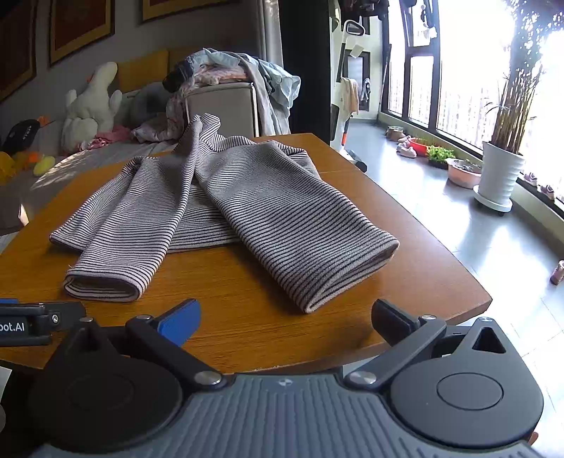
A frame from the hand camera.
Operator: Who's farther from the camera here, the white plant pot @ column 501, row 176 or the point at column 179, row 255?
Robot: The farther one is the white plant pot @ column 501, row 176.
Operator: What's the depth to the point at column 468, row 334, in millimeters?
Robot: It's roughly 68 mm from the lens.
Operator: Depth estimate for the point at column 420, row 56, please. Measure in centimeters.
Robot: It's about 222.6 cm away.
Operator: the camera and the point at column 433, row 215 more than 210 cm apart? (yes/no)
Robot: no
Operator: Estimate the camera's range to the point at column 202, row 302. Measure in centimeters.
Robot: 17.3 cm, roughly.
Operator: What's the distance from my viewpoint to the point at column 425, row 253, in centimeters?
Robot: About 20.7 cm.
